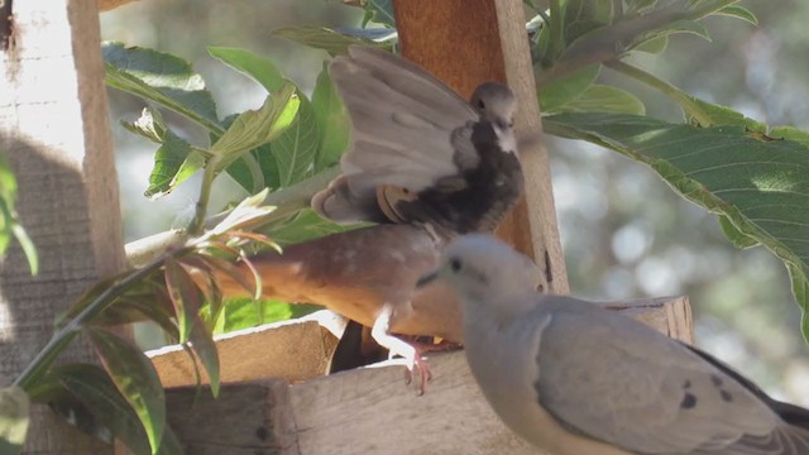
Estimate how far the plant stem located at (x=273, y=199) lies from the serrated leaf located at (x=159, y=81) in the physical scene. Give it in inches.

5 in

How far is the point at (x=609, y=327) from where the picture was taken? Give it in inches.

36 in

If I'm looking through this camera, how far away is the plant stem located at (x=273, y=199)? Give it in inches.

43 in

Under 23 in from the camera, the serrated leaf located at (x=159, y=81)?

no

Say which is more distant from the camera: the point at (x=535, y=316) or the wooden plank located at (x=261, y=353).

the wooden plank located at (x=261, y=353)

